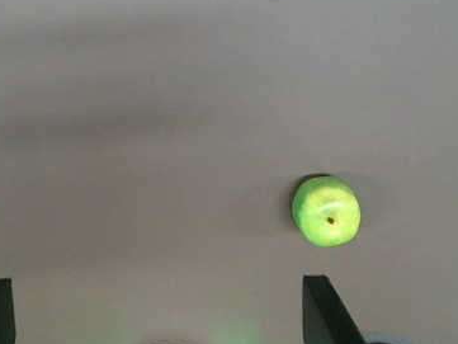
Input: Is the apple leftward or rightward of the gripper?
Output: right
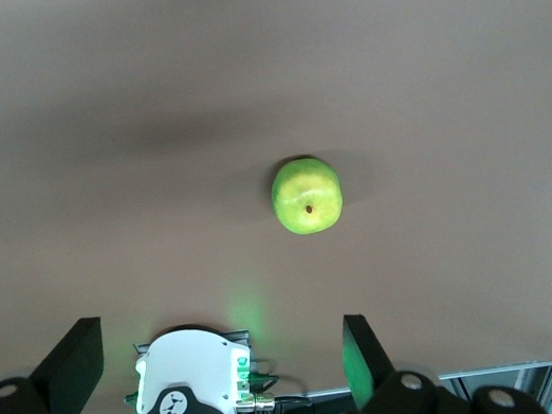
Input: Is the apple leftward or rightward of the gripper?
Output: right
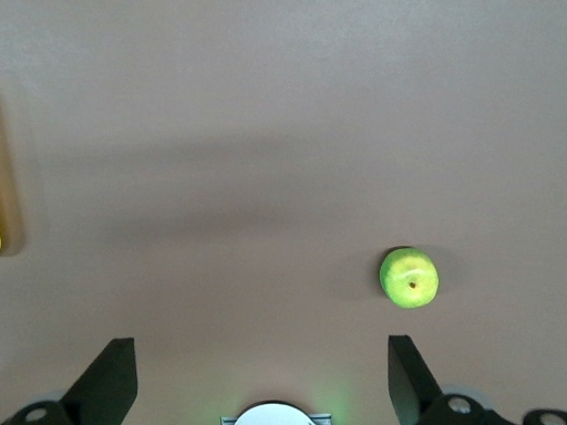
Input: Is the apple leftward or rightward of the gripper?
Output: right
